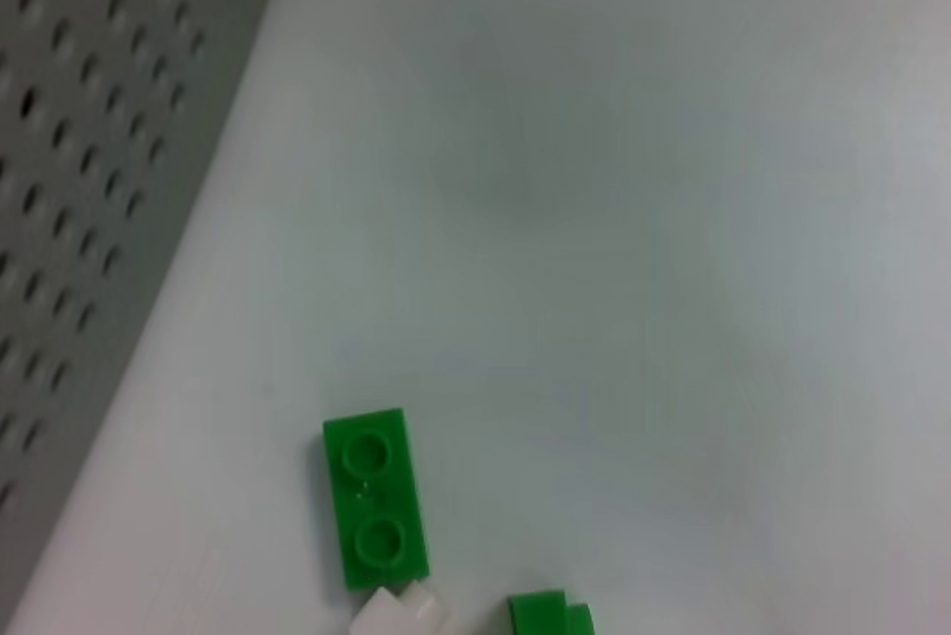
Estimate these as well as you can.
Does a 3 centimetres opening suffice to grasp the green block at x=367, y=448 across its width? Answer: yes
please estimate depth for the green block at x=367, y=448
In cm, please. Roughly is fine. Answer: Depth: 21 centimetres.
